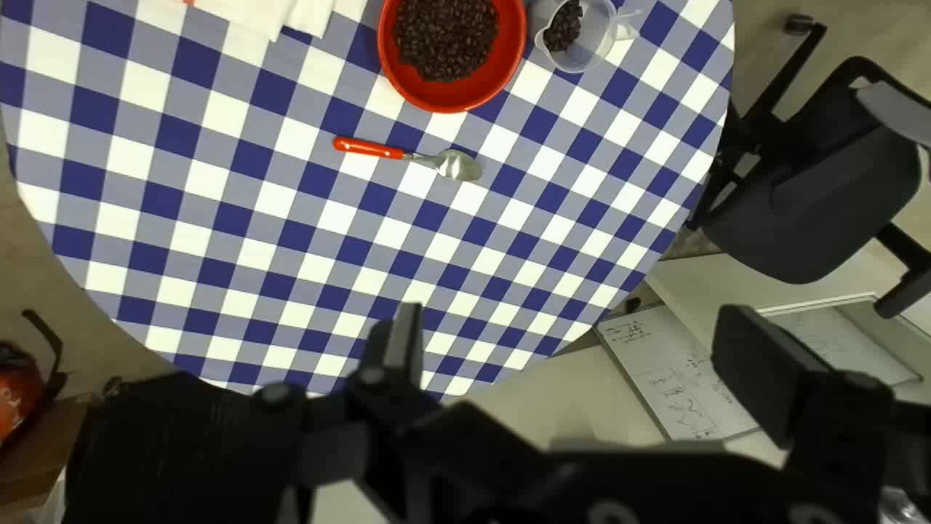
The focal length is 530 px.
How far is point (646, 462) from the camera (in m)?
0.09
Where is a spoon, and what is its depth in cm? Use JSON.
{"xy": [393, 152], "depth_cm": 66.7}
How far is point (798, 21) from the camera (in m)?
1.60
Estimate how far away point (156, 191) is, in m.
0.63
